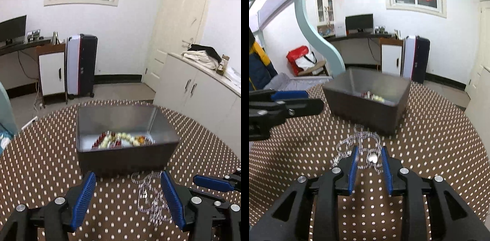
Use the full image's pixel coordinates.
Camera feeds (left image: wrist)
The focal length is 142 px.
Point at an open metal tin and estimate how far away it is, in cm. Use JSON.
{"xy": [127, 154], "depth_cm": 17.4}
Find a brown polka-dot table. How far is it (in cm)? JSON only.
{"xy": [36, 156], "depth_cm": 19.8}
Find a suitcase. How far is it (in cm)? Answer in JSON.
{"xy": [81, 66], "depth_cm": 133.5}
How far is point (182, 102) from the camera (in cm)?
111.8
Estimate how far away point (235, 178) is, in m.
0.138
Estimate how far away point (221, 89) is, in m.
0.761
